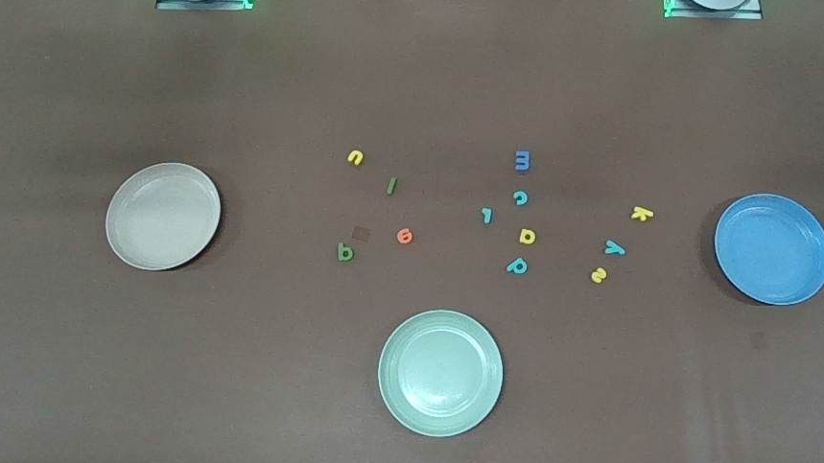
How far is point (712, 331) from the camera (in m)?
1.046
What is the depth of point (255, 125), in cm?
117.8
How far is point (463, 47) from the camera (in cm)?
122.7
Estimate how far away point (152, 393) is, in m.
1.019
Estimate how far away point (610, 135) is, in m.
1.172
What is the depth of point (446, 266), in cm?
109.1
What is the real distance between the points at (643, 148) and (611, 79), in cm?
15.4
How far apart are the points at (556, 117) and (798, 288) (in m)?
0.514
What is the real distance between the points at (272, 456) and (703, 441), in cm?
68.1
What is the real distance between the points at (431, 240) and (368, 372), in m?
0.250
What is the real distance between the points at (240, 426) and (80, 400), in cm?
26.6
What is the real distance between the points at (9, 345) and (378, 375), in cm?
62.2
